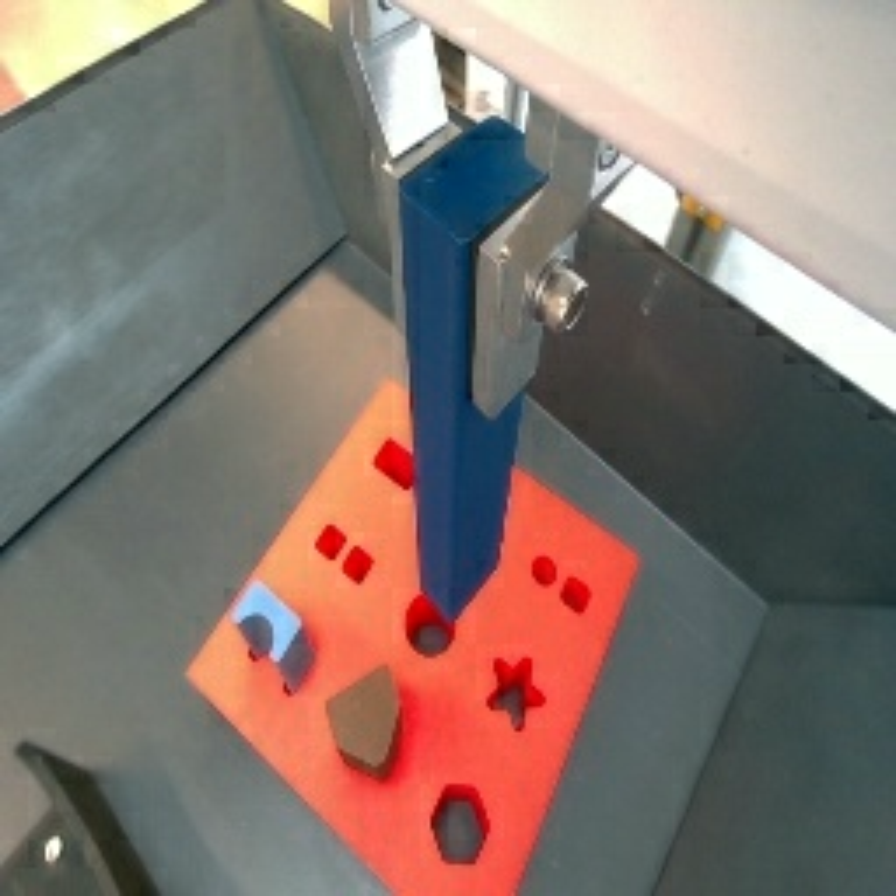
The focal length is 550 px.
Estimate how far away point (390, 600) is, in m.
0.39
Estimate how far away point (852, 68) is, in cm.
5.8
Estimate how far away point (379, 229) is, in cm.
56.9
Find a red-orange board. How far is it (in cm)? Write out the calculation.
Position in the image: (554, 603)
Edge pixels: (267, 551), (565, 754)
Apparent span = sqrt((565 - 267)**2 + (754 - 551)**2) = 361 px
Actual span ~ 23.0 cm
Distance = focal length * actual span / apparent span = 550 * 23.0 / 361 = 35.0 cm
